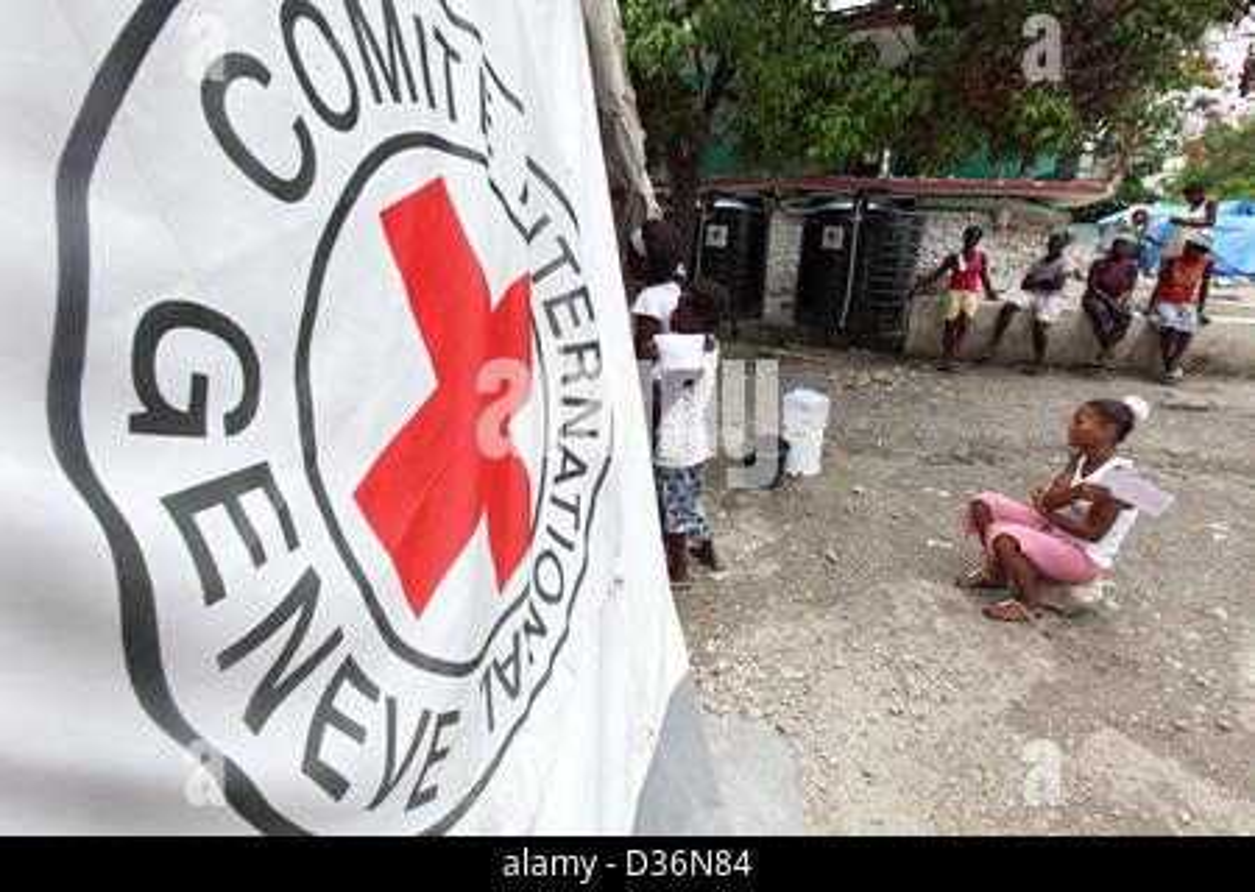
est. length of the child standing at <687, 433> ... 1.2m
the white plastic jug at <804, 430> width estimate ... 0.2m
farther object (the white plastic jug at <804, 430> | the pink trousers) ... the white plastic jug
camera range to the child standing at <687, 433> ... 2.9m
